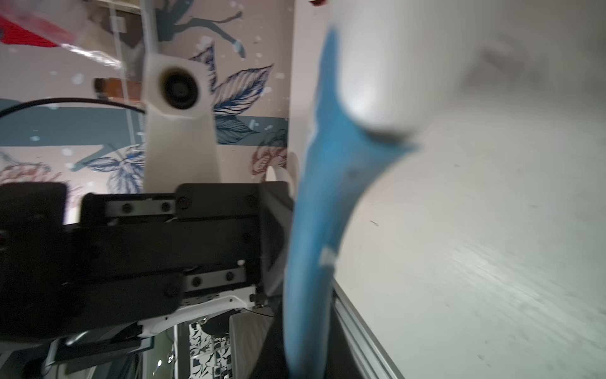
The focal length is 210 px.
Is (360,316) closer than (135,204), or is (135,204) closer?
(135,204)

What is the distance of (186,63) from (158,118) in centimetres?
3.7

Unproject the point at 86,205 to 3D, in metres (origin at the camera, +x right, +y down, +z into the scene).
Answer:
(-0.123, 0.010, 0.120)

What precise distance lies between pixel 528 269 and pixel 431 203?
0.086 m

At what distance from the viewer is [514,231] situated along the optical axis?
166mm

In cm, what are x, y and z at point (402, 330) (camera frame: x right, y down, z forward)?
(12.8, 17.4, 27.7)

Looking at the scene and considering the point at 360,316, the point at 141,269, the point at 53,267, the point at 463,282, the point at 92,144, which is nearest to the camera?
the point at 53,267

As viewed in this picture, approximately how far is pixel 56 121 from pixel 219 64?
1.293 feet

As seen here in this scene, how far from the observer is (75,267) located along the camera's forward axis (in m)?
0.111

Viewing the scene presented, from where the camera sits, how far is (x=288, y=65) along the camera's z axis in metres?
0.643

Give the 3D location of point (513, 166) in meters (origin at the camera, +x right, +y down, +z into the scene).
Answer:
(0.163, -0.015, 0.164)

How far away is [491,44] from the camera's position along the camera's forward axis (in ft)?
0.566

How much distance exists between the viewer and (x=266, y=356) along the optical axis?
0.207 ft

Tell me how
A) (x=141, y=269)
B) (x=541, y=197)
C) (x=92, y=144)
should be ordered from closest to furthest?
(x=141, y=269) → (x=541, y=197) → (x=92, y=144)

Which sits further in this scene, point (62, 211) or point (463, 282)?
point (463, 282)

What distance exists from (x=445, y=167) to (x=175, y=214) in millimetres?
238

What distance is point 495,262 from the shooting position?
0.179 meters

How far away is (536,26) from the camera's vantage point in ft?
0.488

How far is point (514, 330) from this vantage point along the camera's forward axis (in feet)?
0.558

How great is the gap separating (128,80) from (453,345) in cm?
68.0

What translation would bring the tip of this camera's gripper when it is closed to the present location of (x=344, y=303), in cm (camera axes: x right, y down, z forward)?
(7.5, 15.3, 30.6)

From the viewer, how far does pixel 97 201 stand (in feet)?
0.403

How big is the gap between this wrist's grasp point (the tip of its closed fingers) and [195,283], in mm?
81

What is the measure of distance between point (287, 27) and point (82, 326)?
0.708m

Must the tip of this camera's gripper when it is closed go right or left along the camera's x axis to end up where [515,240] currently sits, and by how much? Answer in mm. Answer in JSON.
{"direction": "right", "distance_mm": 165}

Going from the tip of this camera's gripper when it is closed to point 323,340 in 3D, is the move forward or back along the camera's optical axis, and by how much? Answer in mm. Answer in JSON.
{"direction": "back", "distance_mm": 30}

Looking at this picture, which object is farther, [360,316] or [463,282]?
[360,316]
